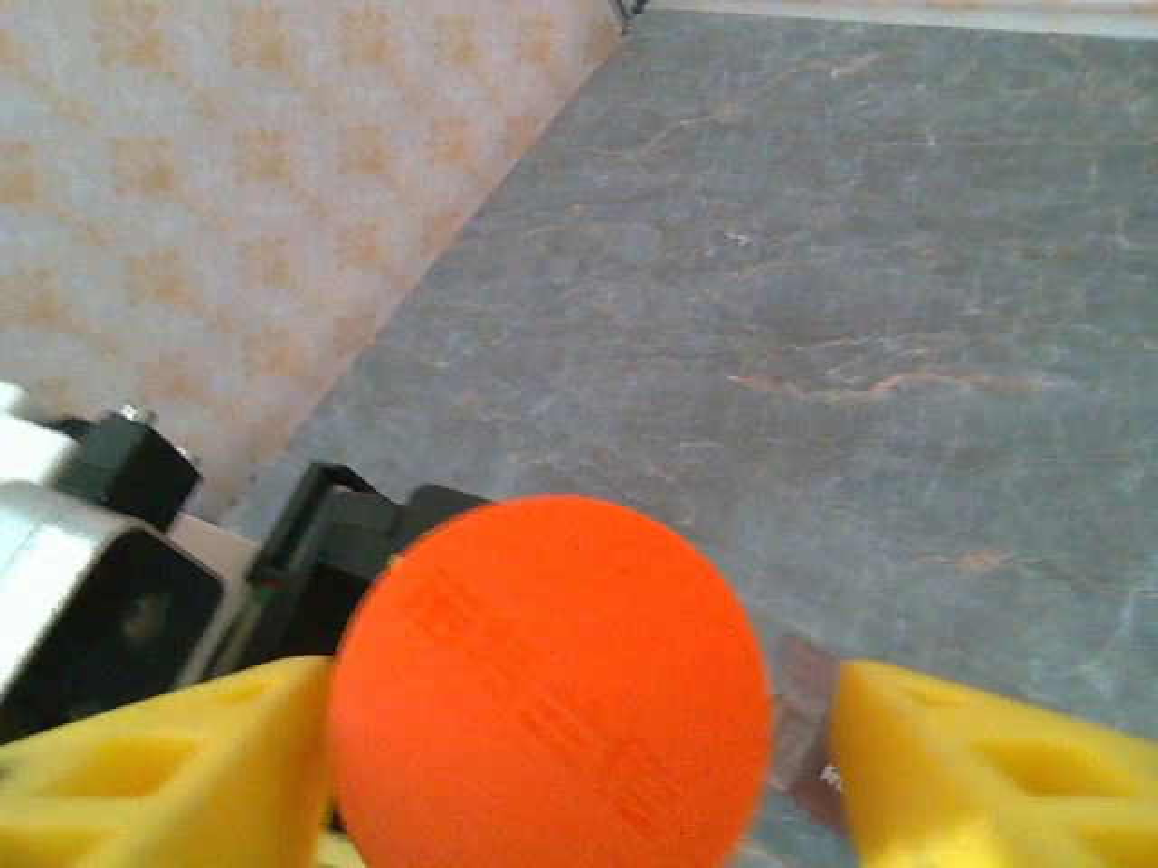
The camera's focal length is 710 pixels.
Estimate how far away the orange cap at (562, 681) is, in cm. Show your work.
Physical size ~ 4.9 cm
Edges: (333, 681), (766, 681)
Size in the image = 766 - 333 = 433 px
Distance from the camera = focal length * physical size / size in the image = 710 * 4.9 / 433 = 8.0 cm
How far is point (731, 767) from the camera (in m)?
0.08
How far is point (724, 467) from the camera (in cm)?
43.8
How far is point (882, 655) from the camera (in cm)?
34.7
